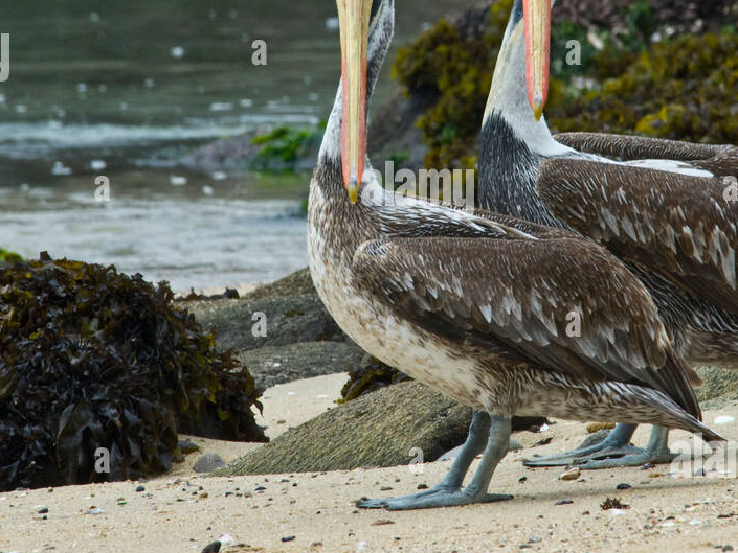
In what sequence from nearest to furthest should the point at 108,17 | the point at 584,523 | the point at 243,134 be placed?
the point at 584,523 → the point at 243,134 → the point at 108,17

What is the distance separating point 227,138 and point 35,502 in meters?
11.9

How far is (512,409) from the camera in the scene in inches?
226

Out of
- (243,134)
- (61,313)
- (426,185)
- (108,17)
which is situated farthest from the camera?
(108,17)

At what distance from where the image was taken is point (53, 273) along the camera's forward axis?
27.0 ft

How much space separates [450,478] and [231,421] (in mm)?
2482

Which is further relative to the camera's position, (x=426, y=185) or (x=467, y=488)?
(x=426, y=185)

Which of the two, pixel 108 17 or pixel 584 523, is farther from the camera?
pixel 108 17

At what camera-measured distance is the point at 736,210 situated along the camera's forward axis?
20.8ft

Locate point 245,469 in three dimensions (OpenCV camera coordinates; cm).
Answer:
(-52, 81, 718)

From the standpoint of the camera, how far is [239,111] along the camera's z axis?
20232 mm

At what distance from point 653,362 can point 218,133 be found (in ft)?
44.7

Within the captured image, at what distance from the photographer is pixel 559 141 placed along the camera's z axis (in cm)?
701

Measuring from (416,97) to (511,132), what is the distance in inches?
405

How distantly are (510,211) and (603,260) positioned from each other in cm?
93

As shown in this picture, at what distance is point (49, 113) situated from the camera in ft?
67.0

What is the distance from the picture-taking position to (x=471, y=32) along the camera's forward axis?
55.5 ft

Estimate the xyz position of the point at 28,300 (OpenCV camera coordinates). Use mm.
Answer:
(-1608, 113, 8132)

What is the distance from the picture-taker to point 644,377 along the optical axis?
5688 mm

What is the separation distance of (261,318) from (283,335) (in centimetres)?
18

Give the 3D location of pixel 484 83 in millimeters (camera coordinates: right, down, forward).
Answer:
(1077, -1812, 15924)

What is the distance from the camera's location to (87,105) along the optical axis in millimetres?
20814

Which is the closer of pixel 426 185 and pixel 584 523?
pixel 584 523
